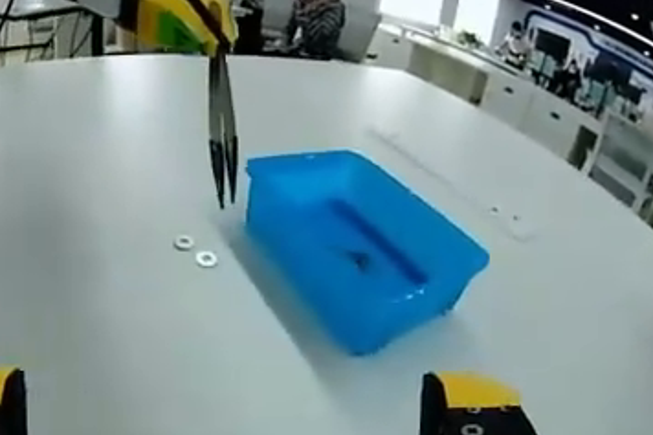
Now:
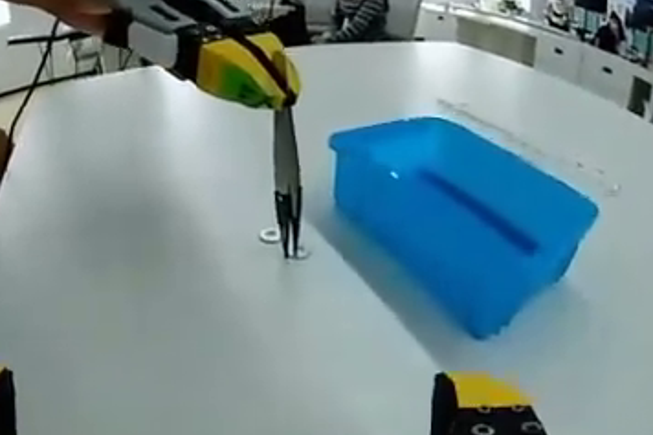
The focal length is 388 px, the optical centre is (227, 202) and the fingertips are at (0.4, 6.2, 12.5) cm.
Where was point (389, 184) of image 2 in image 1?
[295, 213]
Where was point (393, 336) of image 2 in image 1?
[284, 351]
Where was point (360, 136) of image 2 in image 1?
[275, 164]
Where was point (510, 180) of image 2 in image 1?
[411, 218]
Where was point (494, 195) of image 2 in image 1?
[396, 231]
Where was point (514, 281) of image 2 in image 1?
[397, 310]
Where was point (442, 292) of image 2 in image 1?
[330, 314]
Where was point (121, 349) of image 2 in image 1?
[48, 336]
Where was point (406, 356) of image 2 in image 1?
[294, 372]
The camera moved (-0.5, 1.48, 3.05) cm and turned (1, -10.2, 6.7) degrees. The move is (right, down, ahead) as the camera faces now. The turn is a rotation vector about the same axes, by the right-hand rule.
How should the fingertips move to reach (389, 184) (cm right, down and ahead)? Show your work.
In image 1: (295, 213)
Lens distortion: too large to triangulate
Depth by eye ≈ 21.5 cm
Right of the camera ≈ 9.6 cm
Down from the camera ≈ -1.1 cm
From the fingertips = (right, down, depth) − fingertips = (9.6, -1.1, 21.5) − (0.4, 6.2, 12.5) = (9.2, -7.3, 9.0) cm
Between the fingers? no
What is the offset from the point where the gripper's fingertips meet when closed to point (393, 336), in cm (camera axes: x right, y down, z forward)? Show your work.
In image 1: (284, 351)
Lens distortion: too large to triangulate
Depth by eye ≈ 17.7 cm
Right of the camera ≈ 8.5 cm
Down from the camera ≈ 6.9 cm
From the fingertips = (right, down, depth) − fingertips = (8.5, 6.9, 17.7) − (0.4, 6.2, 12.5) = (8.1, 0.7, 5.2) cm
Between the fingers? no
